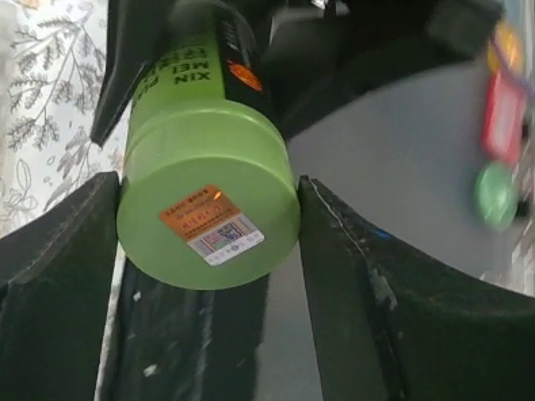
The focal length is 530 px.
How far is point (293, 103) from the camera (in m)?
0.186
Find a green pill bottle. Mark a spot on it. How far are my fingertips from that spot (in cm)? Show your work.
Where the fingertips would meet: at (209, 188), depth: about 14.9 cm
Green pill bottle: at (207, 214), depth: about 14.0 cm
Forward = object depth - fingertip depth = 14.0 - 14.9 = -0.9 cm
Right of the fingertips: about 0.0 cm
Down from the fingertips: about 0.6 cm
Straight-line distance = sqrt(forward^2 + right^2 + down^2) = sqrt((-0.9)^2 + 0.0^2 + 0.6^2) = 1.1 cm
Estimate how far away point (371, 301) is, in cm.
7.9
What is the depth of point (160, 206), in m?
0.137
